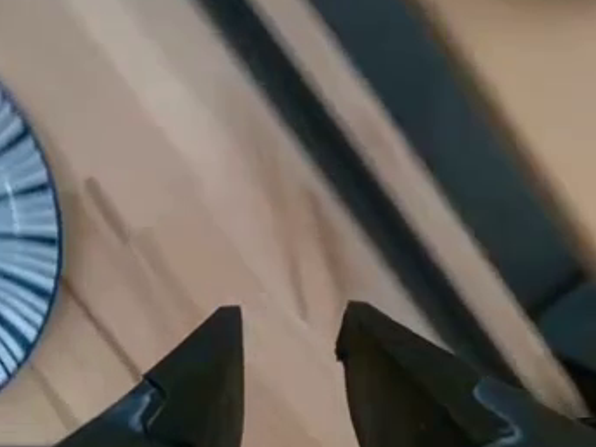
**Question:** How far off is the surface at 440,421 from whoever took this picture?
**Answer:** Approximately 2.6 in.

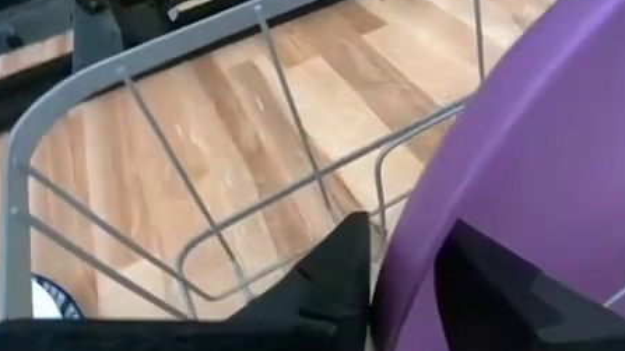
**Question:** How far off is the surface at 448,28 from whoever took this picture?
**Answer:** Approximately 16.4 in.

